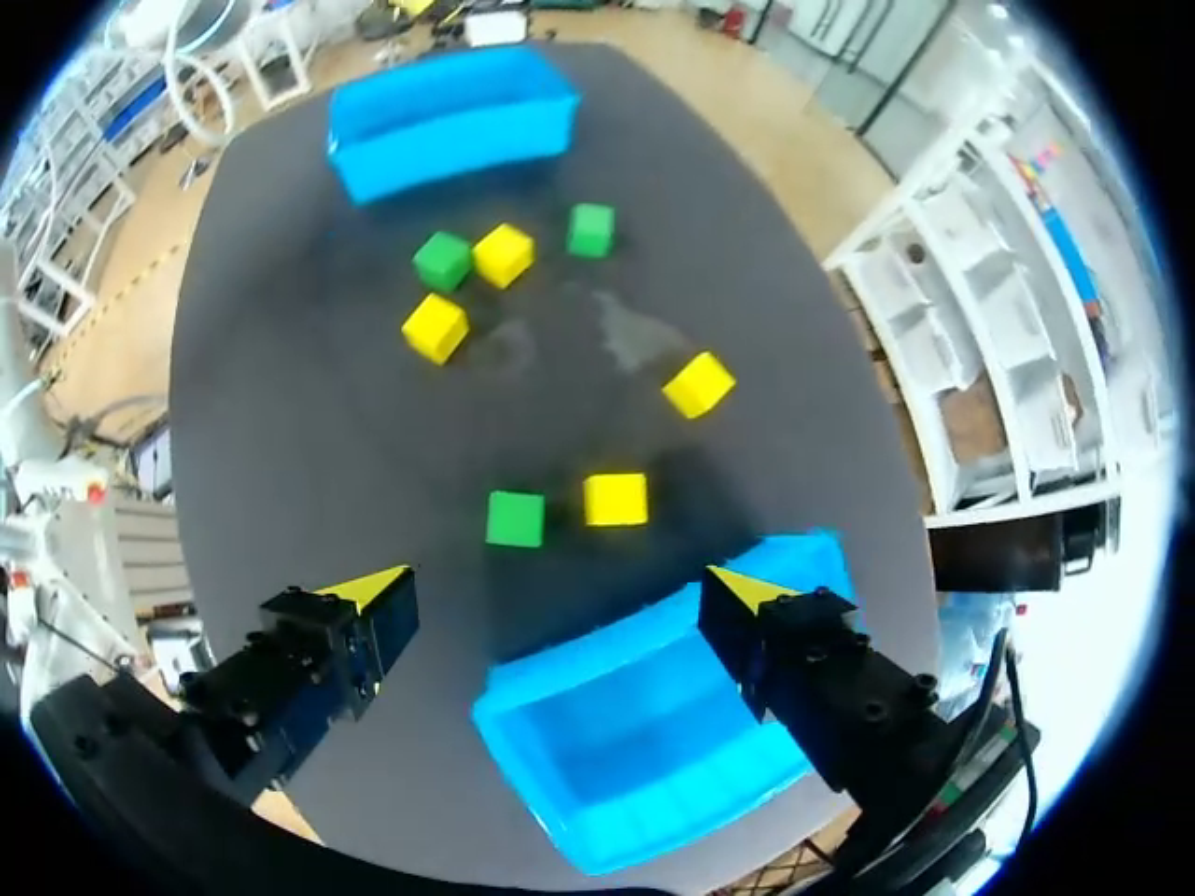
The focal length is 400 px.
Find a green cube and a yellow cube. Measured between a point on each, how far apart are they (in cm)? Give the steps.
Green cube: pixel (516, 514), depth ≈ 21.6 cm
Yellow cube: pixel (702, 383), depth ≈ 24.7 cm
Difference across the image ≈ 14.0 cm
Depth difference = 24.7 - 21.6 = 3.1 cm
Straight-line distance = √(difference across the image² + depth difference²) = √(14.0² + 3.1²) = 14.3 cm
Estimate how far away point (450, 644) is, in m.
0.222
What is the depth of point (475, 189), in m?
0.304
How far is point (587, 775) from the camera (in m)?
0.201
